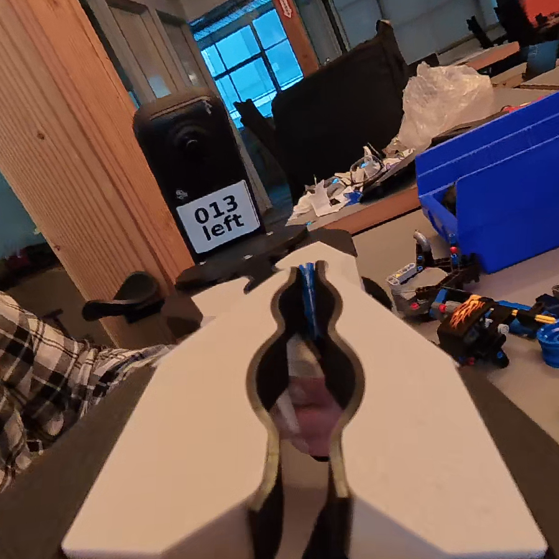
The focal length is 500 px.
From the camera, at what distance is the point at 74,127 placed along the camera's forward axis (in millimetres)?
739

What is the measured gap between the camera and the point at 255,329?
10.4 cm

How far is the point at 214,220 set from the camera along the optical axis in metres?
0.276

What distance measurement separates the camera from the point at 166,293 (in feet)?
2.619

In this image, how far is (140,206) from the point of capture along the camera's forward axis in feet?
2.554

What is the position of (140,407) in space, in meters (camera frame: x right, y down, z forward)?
(-0.024, 0.022, 0.084)

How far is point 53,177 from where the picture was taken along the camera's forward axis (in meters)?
0.770

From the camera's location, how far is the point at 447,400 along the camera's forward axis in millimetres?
84

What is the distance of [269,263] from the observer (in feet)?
0.789

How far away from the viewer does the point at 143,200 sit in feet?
2.591
